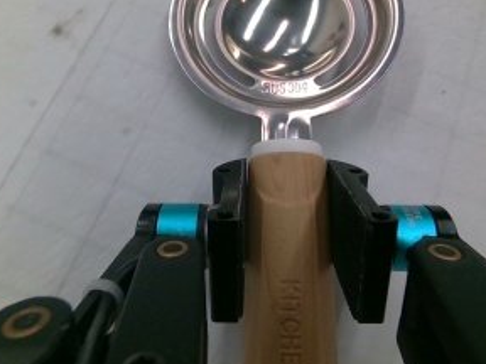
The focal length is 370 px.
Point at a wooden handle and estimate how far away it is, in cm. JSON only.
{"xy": [289, 300], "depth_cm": 7.7}
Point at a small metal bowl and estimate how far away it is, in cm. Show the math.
Location: (284, 34)
Endpoints: (178, 55), (392, 55)
Apparent span = 392 - 178 = 214 px
Real span: about 6.2 cm
Depth = focal length * real span / apparent span = 370 * 6.2 / 214 = 10.7 cm
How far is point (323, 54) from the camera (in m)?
0.11
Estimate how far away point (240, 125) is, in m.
0.12
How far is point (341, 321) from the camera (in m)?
0.10
